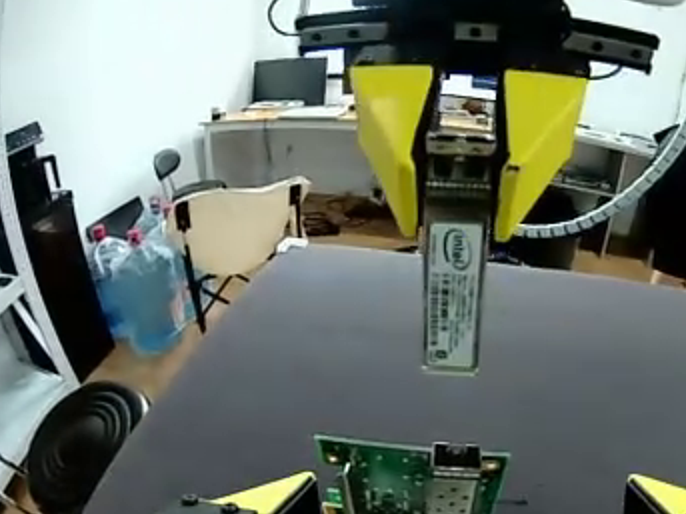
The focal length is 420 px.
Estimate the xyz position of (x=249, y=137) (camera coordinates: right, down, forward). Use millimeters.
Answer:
(-731, -886, 3001)

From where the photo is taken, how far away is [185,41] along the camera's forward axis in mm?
2296

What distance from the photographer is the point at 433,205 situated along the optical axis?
0.363 ft

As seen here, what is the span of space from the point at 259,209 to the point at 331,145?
5.701ft

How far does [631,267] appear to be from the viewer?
227.3 cm

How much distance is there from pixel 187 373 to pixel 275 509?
0.334m

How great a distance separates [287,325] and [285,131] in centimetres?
271.9

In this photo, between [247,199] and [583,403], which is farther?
[247,199]

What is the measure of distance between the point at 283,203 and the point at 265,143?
6.075 feet

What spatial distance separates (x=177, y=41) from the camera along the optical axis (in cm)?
223.4

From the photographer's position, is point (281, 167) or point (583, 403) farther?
point (281, 167)

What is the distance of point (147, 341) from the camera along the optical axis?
1.645 m

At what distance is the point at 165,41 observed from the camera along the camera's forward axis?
7.032ft

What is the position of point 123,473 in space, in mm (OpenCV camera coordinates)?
(-196, 158, 281)

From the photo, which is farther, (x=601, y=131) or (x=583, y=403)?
(x=601, y=131)

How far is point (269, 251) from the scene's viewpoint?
144.6 centimetres

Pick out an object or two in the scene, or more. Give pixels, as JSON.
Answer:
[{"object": "slim metal optical module", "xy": [453, 289]}]

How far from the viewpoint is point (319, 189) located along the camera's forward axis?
3116mm
